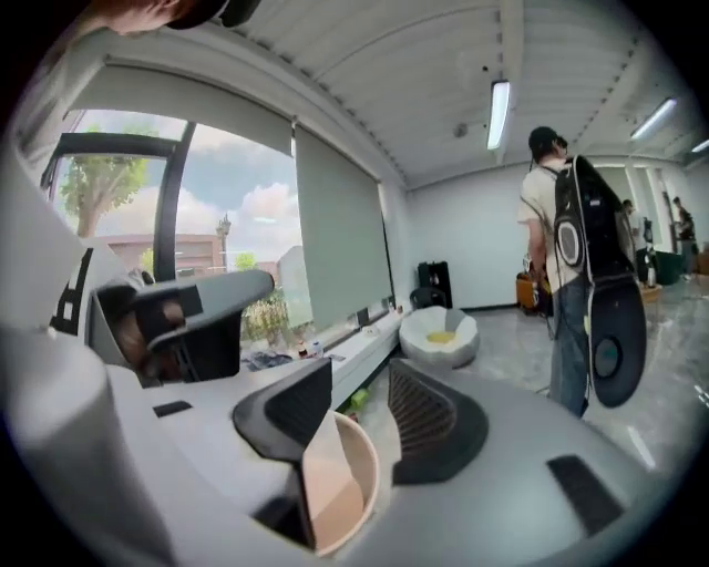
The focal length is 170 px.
Q1. depth of the point at (255, 205)
Use centimetres.
A1. 95 centimetres

Q2. What distance separates the point at (472, 280) from the point at (469, 148), in centimetres?
A2. 241 centimetres

Q3. From where the camera stands, is the point at (294, 158) or the point at (472, 280) closer?
A3. the point at (294, 158)

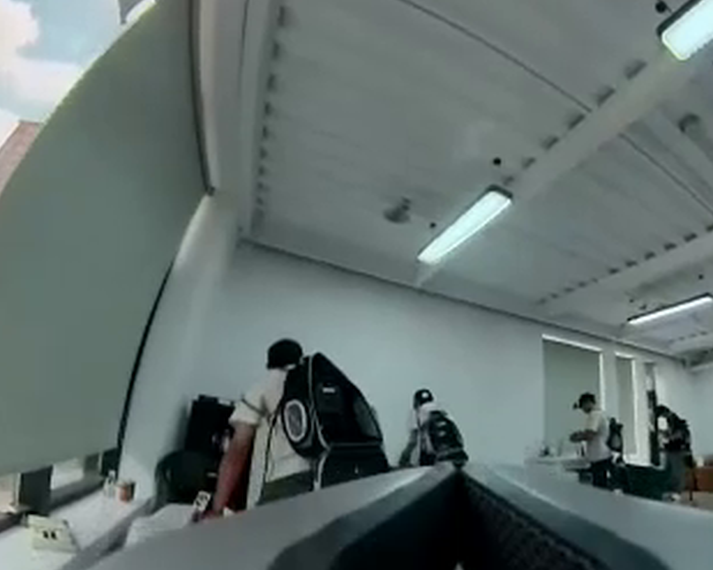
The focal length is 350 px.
Q4. depth of the point at (365, 280)
Use centimetres.
A4. 400 centimetres

Q5. What distance separates the point at (580, 118) from the point at (201, 328), in centimetres?
A5. 320 centimetres

Q6. From where the camera stands, is the point at (580, 118) or the point at (331, 144) closer?
A6. the point at (580, 118)

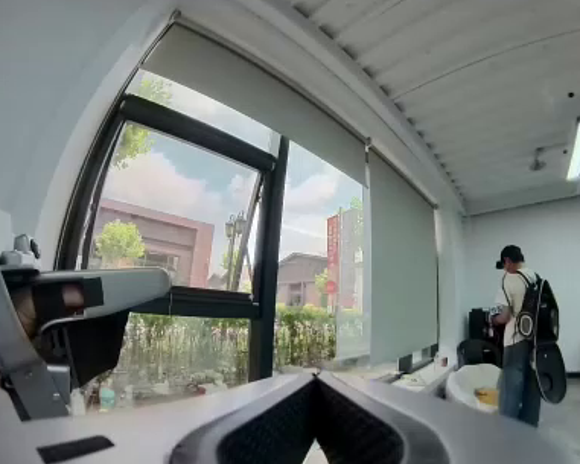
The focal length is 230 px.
Q7. depth of the point at (254, 184)
Use centimetres.
A7. 132 centimetres

Q8. What distance separates the point at (238, 303) from the point at (254, 184), in centimetres?
A8. 67 centimetres

Q9. From where the camera stands, is the point at (443, 140) or the point at (367, 201) closer?
A9. the point at (367, 201)

